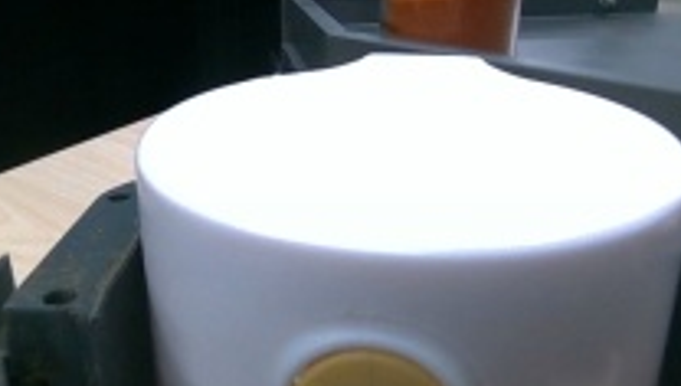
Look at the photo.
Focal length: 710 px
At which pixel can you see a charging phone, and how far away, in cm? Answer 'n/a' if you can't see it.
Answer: n/a
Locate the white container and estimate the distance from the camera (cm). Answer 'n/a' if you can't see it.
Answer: column 414, row 328, 6.4 centimetres
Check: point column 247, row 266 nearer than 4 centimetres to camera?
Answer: No
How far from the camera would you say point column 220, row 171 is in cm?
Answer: Looks like 7.4 centimetres.
